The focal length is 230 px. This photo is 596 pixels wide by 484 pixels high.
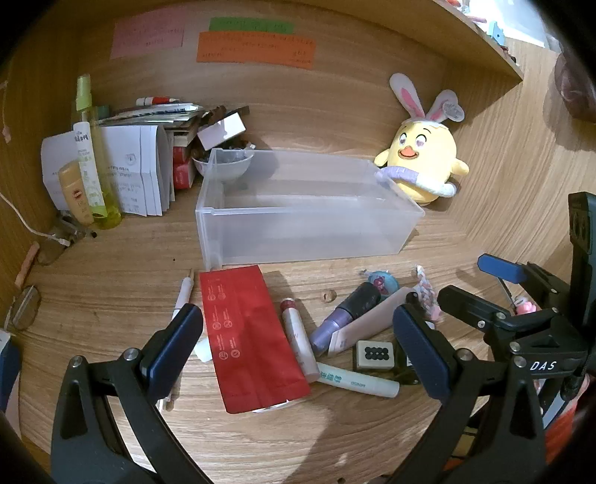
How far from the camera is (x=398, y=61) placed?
0.34m

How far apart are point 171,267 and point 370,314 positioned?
0.21 m

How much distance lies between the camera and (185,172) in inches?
12.17

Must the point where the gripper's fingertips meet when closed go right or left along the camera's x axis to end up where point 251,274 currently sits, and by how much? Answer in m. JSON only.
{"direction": "left", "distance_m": 0.039}

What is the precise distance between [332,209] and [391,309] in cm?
11.3

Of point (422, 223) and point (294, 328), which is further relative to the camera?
point (422, 223)

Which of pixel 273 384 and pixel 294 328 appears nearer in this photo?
pixel 273 384

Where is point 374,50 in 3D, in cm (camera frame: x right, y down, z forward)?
(15.1, -37.5, 31.6)

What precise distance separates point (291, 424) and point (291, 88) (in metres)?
0.47

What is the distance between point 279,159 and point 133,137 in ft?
0.69

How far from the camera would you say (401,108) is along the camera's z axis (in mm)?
413

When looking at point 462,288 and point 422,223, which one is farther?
point 422,223

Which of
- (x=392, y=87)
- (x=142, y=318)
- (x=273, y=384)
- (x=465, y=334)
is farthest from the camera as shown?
(x=392, y=87)

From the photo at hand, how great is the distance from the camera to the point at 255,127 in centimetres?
38.8

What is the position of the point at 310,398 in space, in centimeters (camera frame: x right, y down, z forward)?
(1.0, 12.3, 14.8)

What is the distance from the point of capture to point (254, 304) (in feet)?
0.55

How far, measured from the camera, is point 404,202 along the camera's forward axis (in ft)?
0.93

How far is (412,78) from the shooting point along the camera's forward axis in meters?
0.36

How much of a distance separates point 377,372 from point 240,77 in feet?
1.51

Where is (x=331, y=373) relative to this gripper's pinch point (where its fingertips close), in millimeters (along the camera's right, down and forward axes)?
(26, 67, 23)

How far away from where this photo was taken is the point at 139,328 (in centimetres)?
16.3

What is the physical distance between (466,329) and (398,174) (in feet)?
0.93

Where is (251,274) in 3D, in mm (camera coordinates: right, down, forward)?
(-40, 29, 192)

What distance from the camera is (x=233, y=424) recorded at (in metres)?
0.12

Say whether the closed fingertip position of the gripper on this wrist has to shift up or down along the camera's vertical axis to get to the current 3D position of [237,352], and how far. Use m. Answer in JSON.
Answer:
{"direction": "down", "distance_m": 0.039}

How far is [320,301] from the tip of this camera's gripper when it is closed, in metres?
0.10

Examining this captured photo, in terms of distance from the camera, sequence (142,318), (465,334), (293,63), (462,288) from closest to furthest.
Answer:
1. (142,318)
2. (465,334)
3. (462,288)
4. (293,63)
